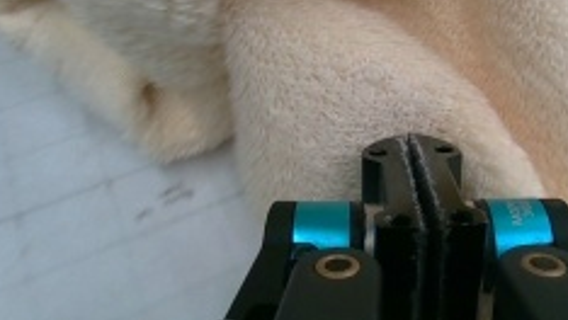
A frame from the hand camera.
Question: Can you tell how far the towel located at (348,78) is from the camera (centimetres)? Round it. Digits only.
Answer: 12

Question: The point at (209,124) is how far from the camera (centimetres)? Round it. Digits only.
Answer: 15

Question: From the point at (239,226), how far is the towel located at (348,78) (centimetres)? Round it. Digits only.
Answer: 5

